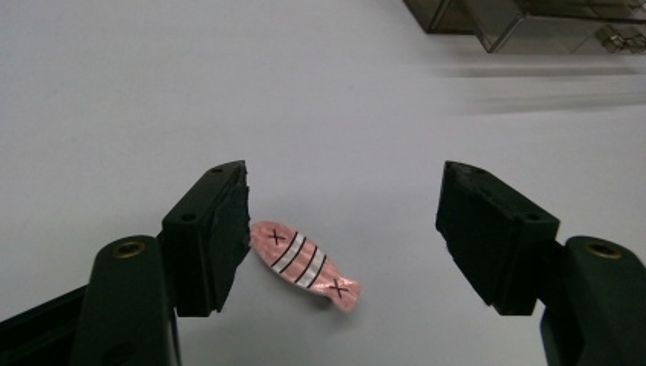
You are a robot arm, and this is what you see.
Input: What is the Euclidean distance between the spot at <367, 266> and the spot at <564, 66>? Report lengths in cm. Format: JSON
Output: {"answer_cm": 29.5}
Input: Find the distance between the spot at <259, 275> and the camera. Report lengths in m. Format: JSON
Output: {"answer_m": 0.141}
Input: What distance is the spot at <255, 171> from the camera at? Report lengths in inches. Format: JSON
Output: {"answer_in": 6.7}
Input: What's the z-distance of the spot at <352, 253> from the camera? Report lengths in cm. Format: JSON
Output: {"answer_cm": 15.6}
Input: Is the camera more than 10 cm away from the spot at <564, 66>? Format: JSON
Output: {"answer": true}
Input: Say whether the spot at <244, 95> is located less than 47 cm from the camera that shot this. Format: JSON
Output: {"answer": true}
